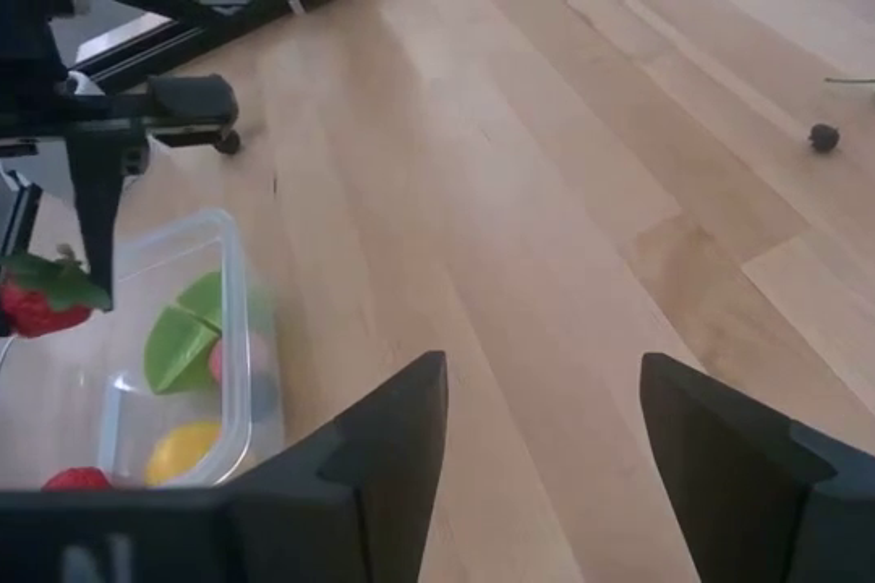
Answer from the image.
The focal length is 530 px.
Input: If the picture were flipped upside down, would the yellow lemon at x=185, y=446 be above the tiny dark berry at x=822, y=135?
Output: Yes.
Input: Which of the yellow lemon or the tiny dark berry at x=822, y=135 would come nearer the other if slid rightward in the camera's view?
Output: The yellow lemon.
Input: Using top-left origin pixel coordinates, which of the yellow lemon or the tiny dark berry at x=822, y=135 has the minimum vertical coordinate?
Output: The tiny dark berry.
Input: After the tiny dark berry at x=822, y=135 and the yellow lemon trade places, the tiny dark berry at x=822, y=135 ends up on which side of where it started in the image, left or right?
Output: Left.
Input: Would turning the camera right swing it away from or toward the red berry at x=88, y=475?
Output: Away from.
